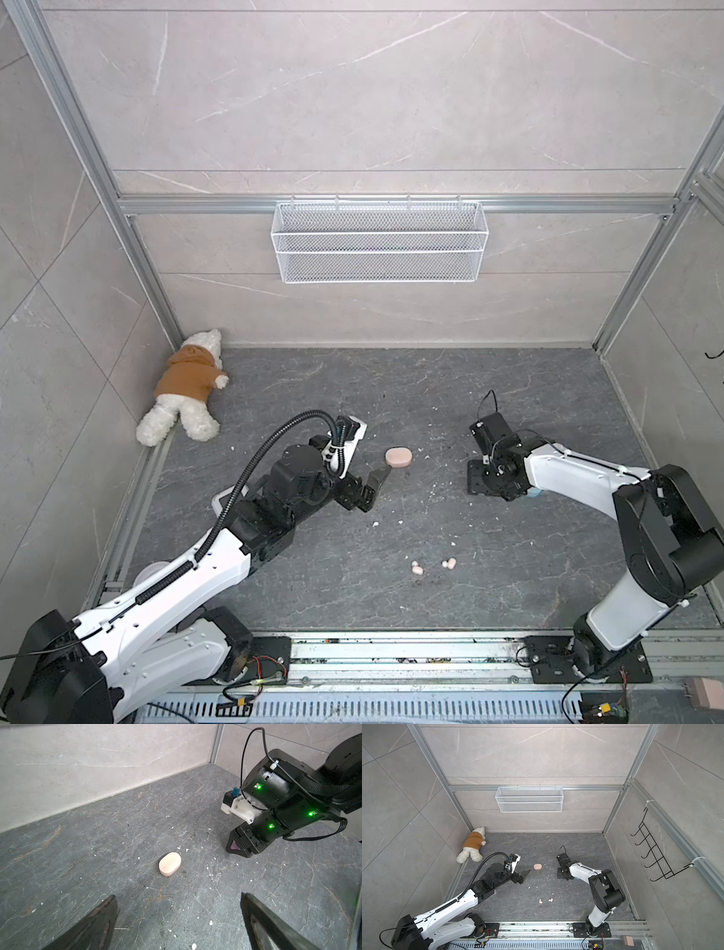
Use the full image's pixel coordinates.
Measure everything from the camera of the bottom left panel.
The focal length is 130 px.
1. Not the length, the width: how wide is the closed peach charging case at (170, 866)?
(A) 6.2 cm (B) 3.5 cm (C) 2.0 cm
A
